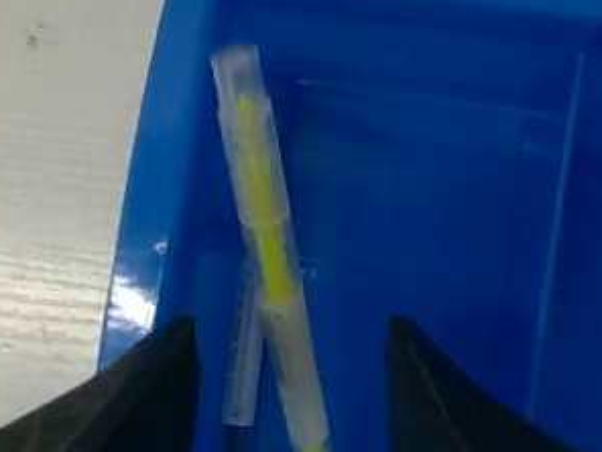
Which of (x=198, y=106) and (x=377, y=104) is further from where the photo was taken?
(x=377, y=104)

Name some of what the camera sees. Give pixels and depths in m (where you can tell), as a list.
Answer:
- slim pen [243, 353]: 0.230 m
- yellow stick [273, 243]

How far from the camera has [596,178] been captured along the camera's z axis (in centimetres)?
23.2

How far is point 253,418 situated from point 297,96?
9.6 centimetres

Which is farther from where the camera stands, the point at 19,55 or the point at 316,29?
the point at 19,55

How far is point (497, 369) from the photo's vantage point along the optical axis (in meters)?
0.23

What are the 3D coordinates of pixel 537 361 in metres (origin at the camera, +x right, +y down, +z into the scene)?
(0.067, 0.038, 0.224)

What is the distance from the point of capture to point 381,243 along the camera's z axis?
0.781ft

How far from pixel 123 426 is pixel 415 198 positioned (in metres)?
0.15

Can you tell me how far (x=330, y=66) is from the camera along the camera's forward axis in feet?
0.72

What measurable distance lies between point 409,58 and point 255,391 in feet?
0.34

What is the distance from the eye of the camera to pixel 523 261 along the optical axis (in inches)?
9.10

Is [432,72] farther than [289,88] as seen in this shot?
No

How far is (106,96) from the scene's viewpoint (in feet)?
0.82

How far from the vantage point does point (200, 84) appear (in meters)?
0.17

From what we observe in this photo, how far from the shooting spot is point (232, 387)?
230mm

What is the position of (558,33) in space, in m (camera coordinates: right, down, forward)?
(0.055, -0.041, 0.169)

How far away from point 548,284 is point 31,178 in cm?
15.9
